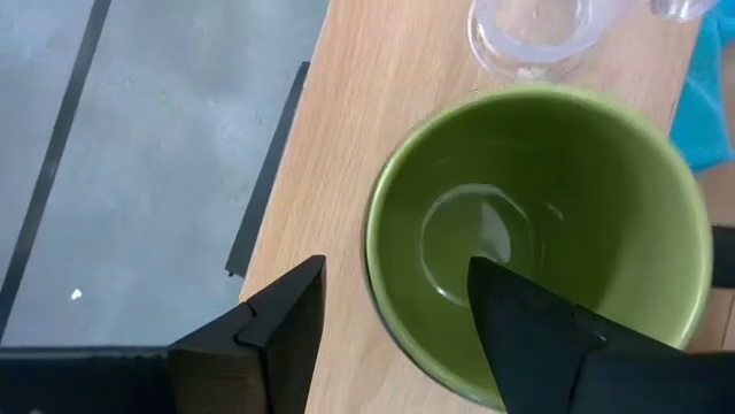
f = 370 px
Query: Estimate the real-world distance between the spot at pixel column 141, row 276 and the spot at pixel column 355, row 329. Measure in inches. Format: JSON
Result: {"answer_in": 52.5}
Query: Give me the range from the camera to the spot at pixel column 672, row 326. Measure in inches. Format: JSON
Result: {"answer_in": 3.5}
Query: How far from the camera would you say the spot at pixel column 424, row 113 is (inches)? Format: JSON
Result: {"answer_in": 7.9}
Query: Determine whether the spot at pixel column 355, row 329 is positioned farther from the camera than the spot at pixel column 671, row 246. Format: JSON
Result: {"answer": true}
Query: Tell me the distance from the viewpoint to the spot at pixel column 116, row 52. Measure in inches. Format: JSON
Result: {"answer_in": 51.5}
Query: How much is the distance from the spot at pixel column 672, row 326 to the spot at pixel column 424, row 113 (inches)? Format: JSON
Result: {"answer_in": 5.7}
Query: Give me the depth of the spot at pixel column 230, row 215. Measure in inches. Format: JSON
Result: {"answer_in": 48.5}
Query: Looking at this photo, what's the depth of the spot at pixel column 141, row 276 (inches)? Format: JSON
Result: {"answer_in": 49.9}
